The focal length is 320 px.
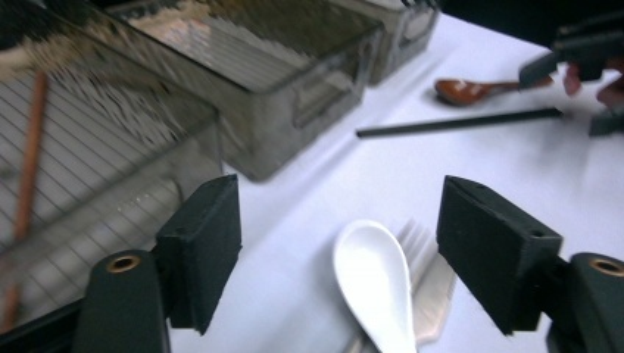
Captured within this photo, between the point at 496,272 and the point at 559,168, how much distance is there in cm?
27.7

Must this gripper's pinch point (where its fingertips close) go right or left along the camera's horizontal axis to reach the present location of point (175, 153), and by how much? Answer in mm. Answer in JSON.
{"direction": "left", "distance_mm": 72}

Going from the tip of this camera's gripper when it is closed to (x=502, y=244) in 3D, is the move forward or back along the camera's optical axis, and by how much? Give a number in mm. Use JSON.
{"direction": "back", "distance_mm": 41}

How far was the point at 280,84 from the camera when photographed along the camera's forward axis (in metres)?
0.183

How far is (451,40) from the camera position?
1.449ft

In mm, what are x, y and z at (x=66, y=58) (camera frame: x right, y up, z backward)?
(-179, 86, -232)

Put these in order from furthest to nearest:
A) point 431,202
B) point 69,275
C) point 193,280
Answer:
point 431,202 > point 69,275 > point 193,280

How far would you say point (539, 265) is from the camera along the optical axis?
0.066 meters

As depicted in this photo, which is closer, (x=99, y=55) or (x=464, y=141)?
(x=99, y=55)

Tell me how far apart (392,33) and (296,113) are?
14.4 cm

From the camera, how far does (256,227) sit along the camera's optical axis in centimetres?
20.5

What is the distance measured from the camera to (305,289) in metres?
0.181

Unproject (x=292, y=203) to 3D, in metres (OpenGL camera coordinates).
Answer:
(-0.013, -0.019, -0.220)

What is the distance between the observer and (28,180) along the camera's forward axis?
0.662 feet

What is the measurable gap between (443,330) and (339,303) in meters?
0.059

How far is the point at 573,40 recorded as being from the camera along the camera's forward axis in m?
0.287

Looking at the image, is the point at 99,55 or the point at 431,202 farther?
the point at 431,202

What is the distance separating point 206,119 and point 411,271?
0.148 m

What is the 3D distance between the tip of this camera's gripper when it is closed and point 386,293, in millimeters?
86

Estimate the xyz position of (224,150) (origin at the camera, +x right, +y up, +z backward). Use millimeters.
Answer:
(-62, 18, -229)

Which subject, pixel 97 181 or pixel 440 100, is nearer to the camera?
pixel 97 181

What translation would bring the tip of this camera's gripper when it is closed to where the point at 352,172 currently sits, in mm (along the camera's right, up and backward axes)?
(22, 9, -135)

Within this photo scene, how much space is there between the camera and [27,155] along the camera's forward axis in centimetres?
21.5

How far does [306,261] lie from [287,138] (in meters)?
0.084

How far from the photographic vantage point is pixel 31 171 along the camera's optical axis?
0.207m

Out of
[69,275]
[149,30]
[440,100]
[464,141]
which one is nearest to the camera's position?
[69,275]

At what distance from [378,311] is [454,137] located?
193 mm
